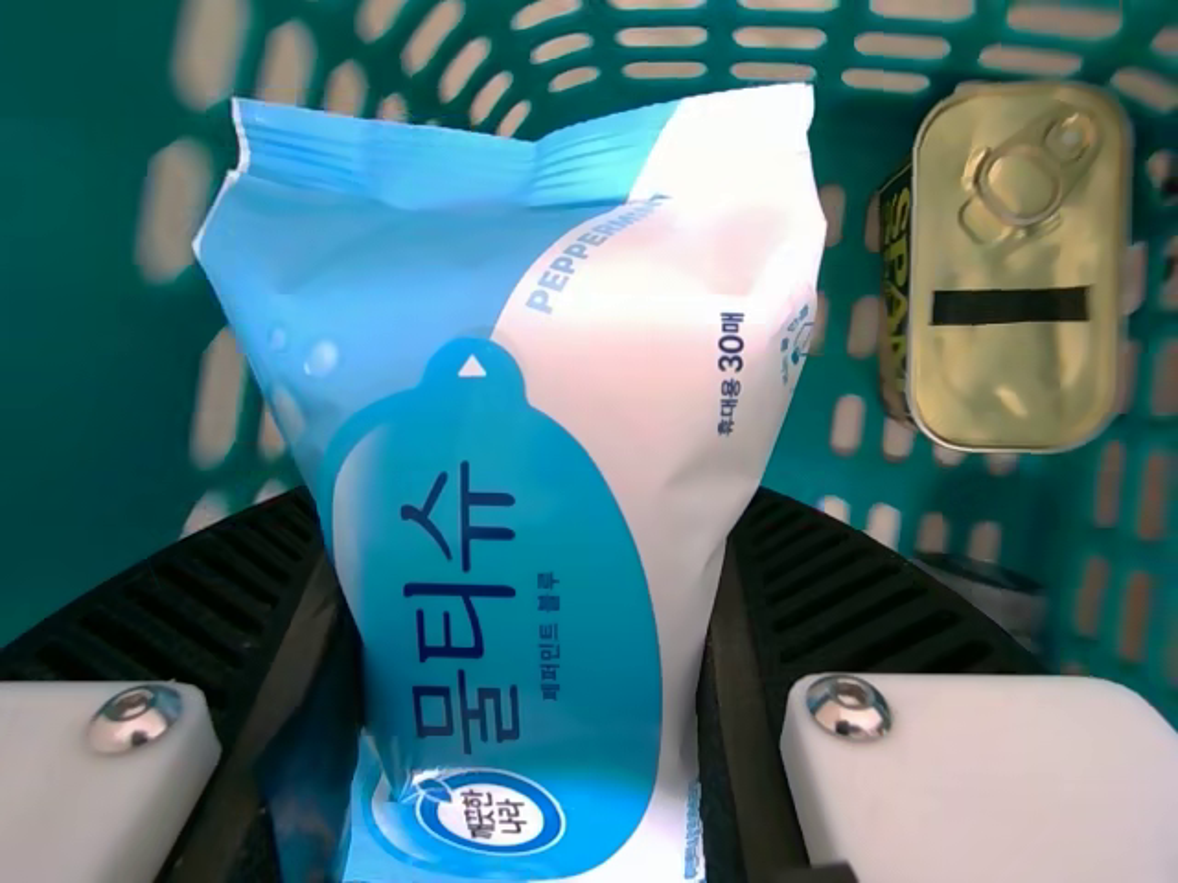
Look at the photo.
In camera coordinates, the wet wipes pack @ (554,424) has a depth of 8.2 cm.
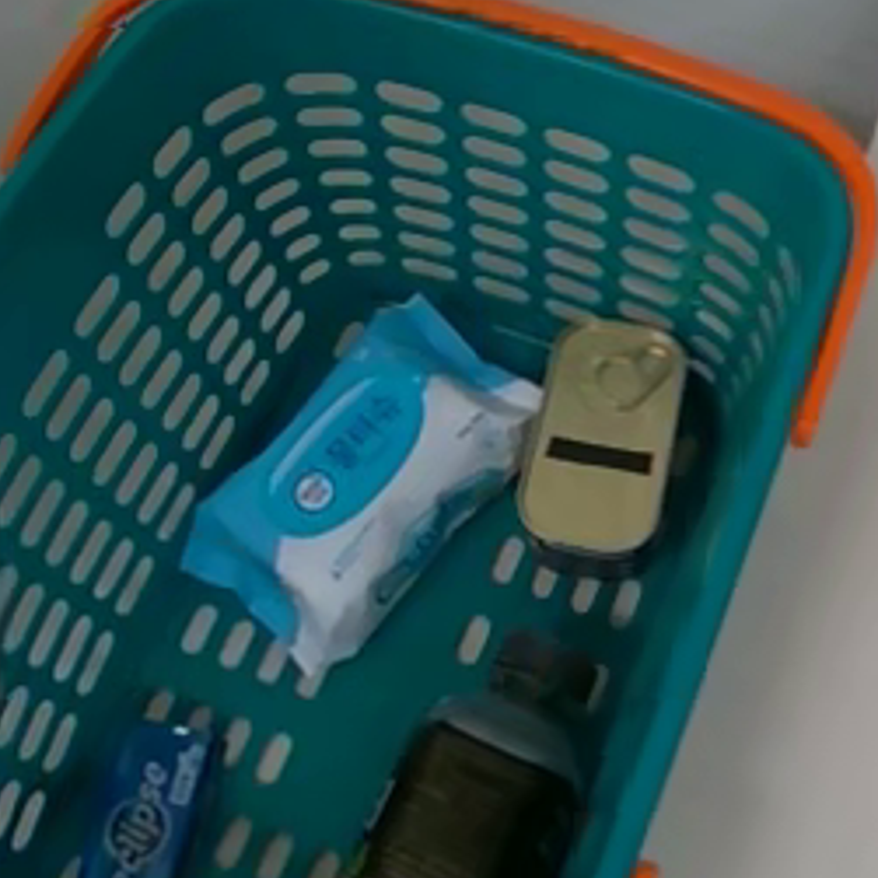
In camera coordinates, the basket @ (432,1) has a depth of 47.9 cm.
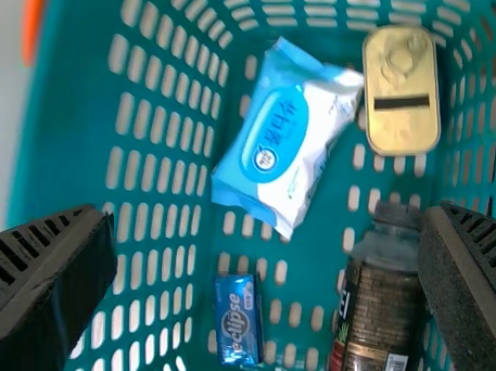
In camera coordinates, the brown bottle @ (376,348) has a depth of 30.1 cm.
